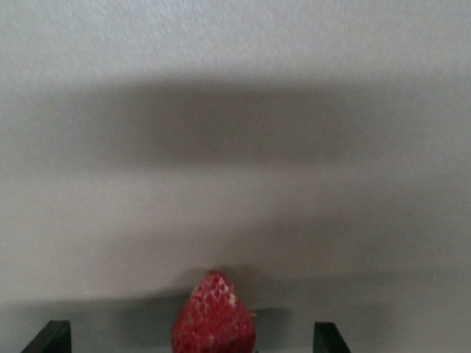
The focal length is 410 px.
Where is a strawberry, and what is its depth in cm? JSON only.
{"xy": [212, 332], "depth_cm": 13.1}
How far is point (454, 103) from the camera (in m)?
0.13
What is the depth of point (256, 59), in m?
0.13
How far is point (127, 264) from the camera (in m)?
0.15
